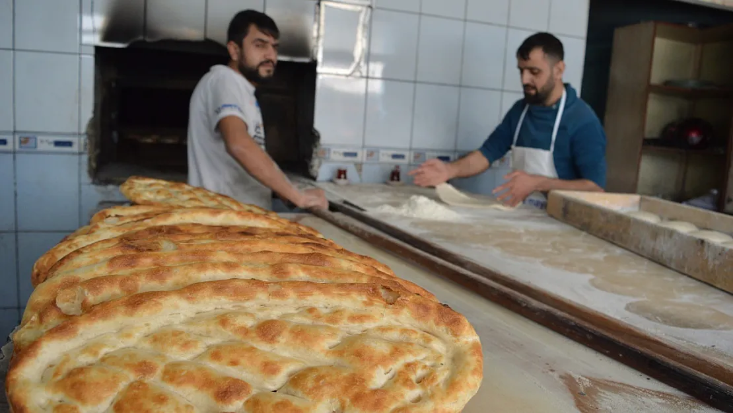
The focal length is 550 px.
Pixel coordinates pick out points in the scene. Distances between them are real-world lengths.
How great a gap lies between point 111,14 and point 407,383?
3.07 metres

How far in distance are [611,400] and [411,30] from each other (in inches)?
126

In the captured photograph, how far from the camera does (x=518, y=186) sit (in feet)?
8.30

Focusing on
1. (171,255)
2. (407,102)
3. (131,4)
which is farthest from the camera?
(407,102)

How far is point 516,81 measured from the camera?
3.95 m

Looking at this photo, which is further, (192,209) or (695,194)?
(695,194)

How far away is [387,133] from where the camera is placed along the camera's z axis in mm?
3693

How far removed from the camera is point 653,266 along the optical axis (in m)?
1.63

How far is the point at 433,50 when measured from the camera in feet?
12.2

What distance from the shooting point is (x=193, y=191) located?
1.74 meters

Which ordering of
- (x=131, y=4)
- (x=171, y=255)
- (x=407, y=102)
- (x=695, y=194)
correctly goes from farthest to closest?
(x=695, y=194) → (x=407, y=102) → (x=131, y=4) → (x=171, y=255)

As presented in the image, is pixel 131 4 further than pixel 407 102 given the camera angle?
No

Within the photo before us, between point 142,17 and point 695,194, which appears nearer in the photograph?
point 142,17

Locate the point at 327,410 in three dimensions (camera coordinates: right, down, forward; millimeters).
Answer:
(-43, 221, 598)

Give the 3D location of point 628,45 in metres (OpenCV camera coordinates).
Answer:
(2.14, -1.32, 4.49)

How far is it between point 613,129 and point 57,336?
4.73 m

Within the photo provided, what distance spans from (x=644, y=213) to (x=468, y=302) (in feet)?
4.22

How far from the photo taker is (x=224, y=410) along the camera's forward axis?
0.57 meters

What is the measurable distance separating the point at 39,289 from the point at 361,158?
2.94m

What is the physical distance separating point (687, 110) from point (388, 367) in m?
5.11

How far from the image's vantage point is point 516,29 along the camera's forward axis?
387cm

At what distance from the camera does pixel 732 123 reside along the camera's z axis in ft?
12.9

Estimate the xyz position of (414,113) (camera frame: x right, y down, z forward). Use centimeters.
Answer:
(33, -63, 374)
